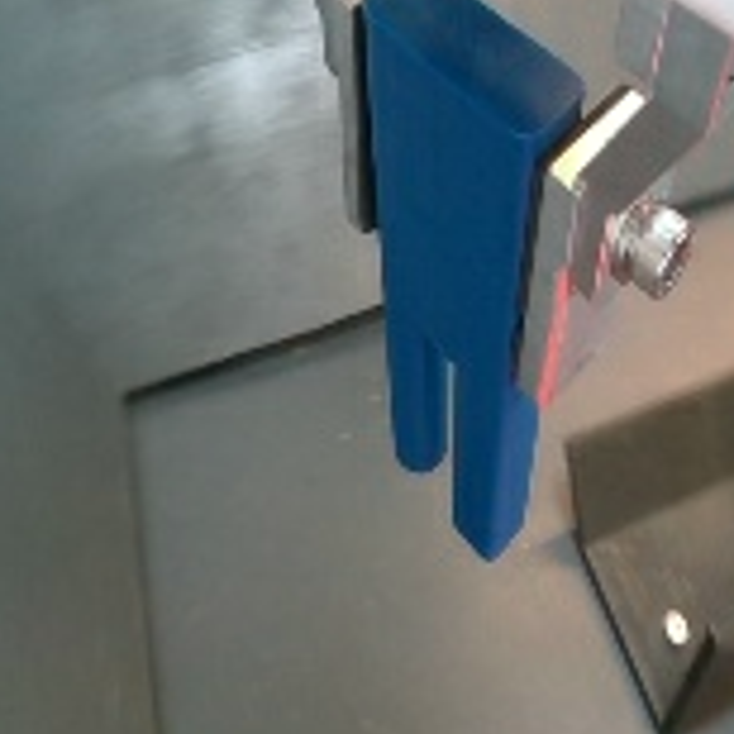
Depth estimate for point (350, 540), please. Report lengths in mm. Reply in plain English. 369 millimeters from the camera.
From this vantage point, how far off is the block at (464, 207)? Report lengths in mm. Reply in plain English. 126 millimeters, roughly.
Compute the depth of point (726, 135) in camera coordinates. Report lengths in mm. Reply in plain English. Somewhere near 475 millimeters.
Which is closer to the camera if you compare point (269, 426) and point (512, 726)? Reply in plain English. point (512, 726)
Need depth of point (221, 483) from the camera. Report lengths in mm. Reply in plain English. Maybe 391 millimeters.
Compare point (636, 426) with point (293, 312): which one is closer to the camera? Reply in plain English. It's point (636, 426).
